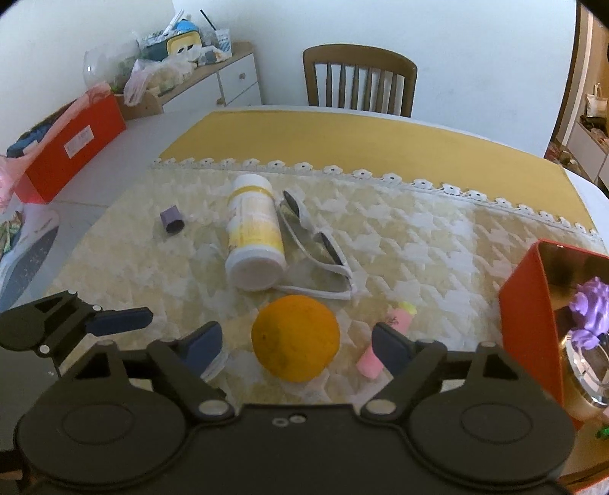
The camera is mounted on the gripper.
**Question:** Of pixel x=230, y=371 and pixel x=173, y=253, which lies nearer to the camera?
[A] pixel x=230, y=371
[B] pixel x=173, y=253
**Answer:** A

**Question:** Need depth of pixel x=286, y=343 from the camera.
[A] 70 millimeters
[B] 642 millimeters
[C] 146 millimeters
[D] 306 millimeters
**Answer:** C

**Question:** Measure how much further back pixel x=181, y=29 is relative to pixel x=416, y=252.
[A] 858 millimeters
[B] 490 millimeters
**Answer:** B

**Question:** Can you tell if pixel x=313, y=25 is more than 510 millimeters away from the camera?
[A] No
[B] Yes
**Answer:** B

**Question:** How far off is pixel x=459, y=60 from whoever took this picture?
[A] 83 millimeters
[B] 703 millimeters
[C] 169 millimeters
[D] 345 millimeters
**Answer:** B

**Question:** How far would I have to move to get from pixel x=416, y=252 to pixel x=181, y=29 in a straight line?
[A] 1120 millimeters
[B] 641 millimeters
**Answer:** A

